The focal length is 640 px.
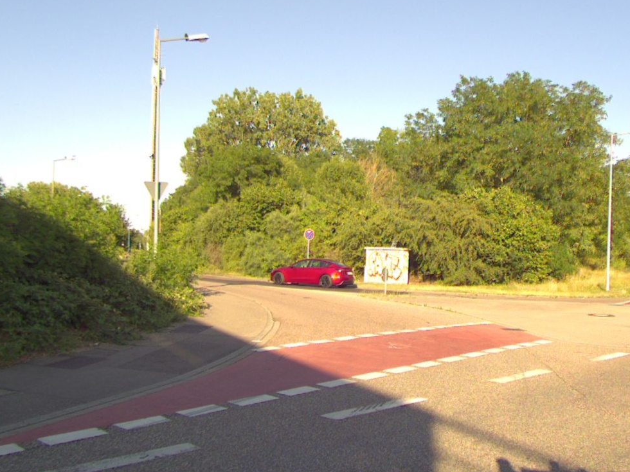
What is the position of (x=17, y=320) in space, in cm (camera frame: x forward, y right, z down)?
(954, -442, 122)

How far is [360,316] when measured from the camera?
16237 mm

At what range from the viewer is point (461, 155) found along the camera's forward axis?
4858cm

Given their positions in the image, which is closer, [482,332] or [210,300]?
[482,332]

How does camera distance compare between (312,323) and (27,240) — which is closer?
(27,240)

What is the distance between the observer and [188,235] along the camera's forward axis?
50530 millimetres

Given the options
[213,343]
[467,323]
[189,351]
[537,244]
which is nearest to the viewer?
[189,351]

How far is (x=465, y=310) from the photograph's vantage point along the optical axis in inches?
753

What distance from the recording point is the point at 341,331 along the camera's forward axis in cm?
1312

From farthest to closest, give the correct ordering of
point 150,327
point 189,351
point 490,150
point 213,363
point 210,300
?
point 490,150, point 210,300, point 150,327, point 189,351, point 213,363

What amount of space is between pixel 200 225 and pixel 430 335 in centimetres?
3659

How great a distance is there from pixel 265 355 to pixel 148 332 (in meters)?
2.92

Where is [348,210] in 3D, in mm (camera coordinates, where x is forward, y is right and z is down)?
(44036, 2288, -1704)

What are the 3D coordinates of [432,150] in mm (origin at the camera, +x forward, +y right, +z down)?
(52133, 9630, -6675)

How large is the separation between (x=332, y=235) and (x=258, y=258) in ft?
16.6

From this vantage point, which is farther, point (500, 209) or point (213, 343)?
point (500, 209)

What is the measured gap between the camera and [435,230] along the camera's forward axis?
119 ft

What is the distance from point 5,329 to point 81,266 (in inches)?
170

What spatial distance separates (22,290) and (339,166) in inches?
1448

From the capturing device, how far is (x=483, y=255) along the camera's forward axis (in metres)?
36.2

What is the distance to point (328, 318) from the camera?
15228 millimetres

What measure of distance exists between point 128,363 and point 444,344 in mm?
5622

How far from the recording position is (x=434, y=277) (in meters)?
38.8
